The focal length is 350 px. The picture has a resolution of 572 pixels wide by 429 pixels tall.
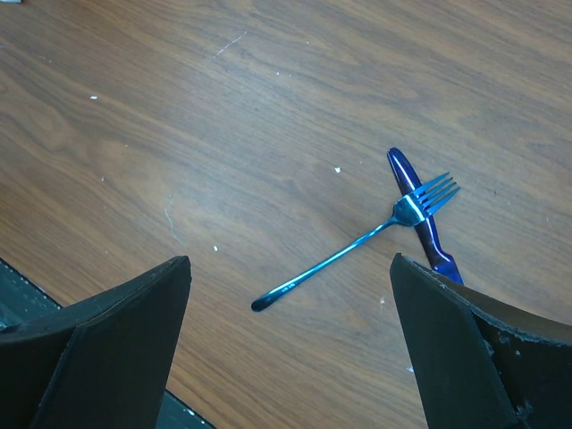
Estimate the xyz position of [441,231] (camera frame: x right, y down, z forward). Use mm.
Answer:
(124, 9, 293)

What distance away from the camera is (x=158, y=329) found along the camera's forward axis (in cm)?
11.4

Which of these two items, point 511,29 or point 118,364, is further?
point 511,29

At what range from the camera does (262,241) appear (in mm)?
334

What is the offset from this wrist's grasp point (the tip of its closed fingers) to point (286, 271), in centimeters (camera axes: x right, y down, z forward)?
(-0.5, 3.0, 18.0)

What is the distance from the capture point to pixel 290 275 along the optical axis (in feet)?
1.077

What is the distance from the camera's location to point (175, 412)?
1.199 ft

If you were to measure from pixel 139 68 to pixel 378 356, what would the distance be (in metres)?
0.367

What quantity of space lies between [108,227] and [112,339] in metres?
0.332

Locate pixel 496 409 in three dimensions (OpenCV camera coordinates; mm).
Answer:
(43, 40, 73)

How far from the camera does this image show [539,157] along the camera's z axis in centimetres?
27.2

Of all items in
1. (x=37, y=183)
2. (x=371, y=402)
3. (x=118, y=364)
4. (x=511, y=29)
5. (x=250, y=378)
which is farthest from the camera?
(x=37, y=183)

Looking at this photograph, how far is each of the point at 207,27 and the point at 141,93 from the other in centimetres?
9.5

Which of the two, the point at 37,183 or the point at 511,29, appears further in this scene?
the point at 37,183

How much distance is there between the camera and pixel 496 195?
281 mm

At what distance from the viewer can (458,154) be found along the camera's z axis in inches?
11.29

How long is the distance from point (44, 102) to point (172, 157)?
179 millimetres

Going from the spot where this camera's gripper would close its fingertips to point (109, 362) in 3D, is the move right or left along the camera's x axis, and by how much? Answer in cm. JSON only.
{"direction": "left", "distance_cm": 4.3}

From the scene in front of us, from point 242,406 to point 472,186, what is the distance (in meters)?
0.296

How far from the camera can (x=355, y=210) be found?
310 mm

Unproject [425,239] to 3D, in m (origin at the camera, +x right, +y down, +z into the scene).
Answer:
(0.111, 0.016, 0.293)

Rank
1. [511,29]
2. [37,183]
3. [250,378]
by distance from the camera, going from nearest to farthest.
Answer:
1. [511,29]
2. [250,378]
3. [37,183]

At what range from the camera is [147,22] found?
0.355 m

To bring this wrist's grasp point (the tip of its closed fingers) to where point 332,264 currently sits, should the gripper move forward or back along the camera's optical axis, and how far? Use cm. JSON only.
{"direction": "forward", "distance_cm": 16.8}

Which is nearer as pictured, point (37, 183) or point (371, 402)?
point (371, 402)

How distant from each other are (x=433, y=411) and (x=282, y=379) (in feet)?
0.831

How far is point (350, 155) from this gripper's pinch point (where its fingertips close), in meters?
0.184
